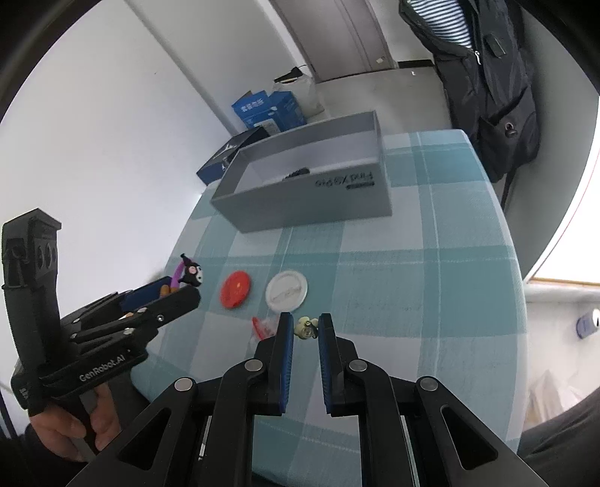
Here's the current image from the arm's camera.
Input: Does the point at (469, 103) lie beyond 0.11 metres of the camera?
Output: Yes
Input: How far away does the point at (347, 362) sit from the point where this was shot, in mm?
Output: The camera is 81 millimetres from the point at (347, 362).
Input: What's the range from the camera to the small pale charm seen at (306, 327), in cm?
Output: Around 12.4 centimetres.
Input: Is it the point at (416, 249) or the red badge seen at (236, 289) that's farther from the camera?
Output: the red badge seen at (236, 289)
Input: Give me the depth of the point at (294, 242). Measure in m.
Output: 0.238 metres or so.
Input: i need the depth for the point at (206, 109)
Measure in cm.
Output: 101.3 centimetres, roughly.
